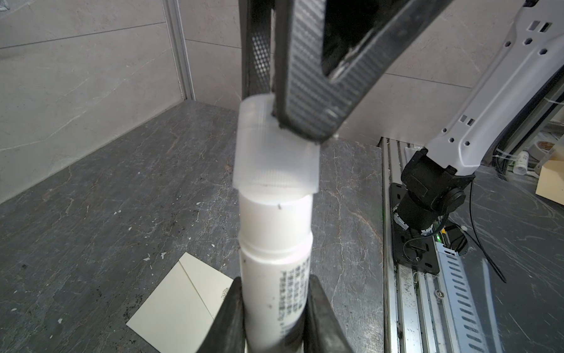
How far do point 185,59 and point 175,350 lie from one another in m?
0.790

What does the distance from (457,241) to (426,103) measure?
350 millimetres

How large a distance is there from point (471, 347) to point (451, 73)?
535 mm

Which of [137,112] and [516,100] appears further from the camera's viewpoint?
[137,112]

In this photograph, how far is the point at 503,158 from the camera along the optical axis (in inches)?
22.82

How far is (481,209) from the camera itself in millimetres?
478

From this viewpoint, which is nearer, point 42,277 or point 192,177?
point 42,277

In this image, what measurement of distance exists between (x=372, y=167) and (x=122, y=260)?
0.567 metres

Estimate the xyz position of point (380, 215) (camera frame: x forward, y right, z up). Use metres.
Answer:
(0.449, 0.205, -0.075)

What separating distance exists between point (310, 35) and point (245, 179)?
0.037 metres

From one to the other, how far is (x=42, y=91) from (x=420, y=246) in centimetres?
80.9

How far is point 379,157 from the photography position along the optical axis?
60.0 centimetres

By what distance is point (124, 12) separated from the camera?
0.532m

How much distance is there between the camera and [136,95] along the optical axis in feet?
2.039

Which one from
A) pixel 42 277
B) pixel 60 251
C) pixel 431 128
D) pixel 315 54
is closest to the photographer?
pixel 315 54

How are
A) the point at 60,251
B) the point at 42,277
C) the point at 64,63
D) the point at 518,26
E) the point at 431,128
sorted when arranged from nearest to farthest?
the point at 518,26 → the point at 42,277 → the point at 60,251 → the point at 64,63 → the point at 431,128

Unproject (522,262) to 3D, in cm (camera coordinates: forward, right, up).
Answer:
(39.4, 43.0, -14.3)

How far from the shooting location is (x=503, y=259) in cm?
39.4

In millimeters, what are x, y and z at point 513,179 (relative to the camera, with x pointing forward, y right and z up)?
(561, 598, -7)

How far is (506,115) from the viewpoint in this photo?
27.4 centimetres

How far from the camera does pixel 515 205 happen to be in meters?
0.495

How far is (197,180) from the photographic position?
18.74 inches
